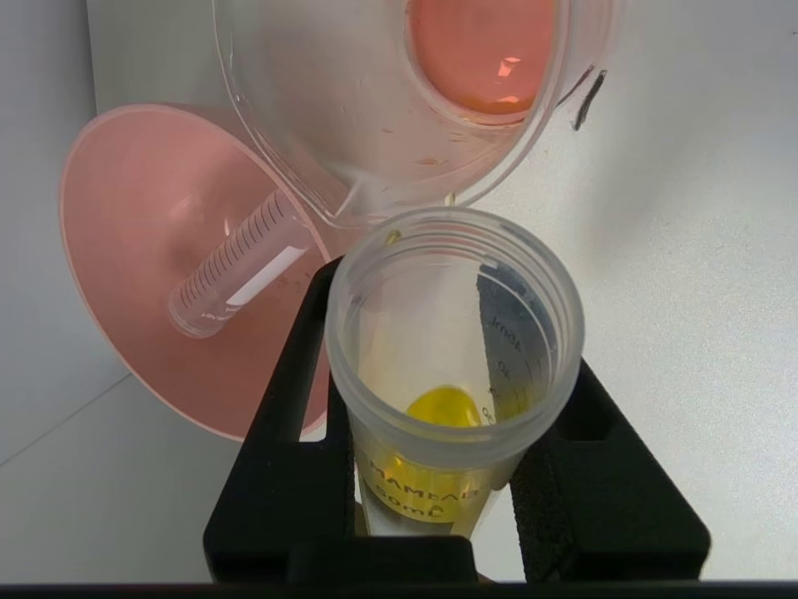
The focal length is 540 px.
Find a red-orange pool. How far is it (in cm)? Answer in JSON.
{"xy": [485, 58], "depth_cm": 19.8}
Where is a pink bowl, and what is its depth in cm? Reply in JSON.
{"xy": [131, 250], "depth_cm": 26.6}
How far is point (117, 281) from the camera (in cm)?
26.4
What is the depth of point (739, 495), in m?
0.236
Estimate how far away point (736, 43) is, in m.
0.167
